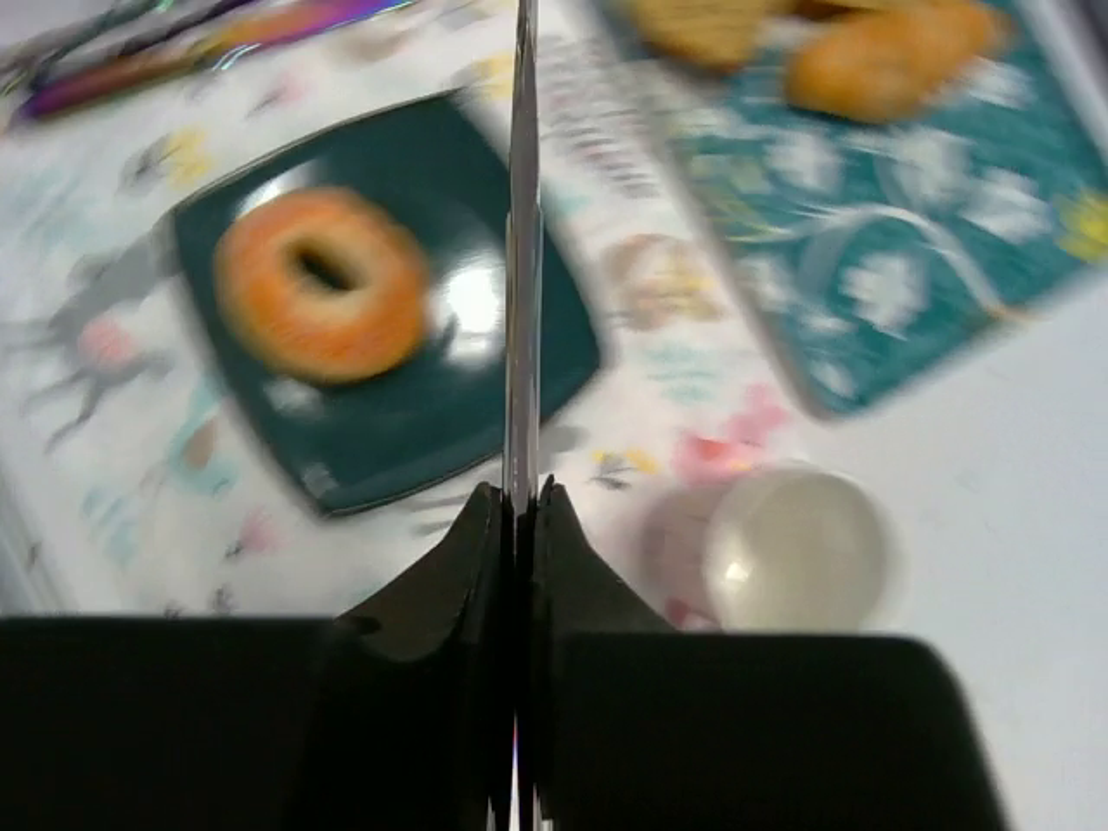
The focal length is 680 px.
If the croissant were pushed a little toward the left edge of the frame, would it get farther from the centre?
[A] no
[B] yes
[A]
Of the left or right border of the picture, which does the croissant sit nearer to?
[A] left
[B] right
[B]
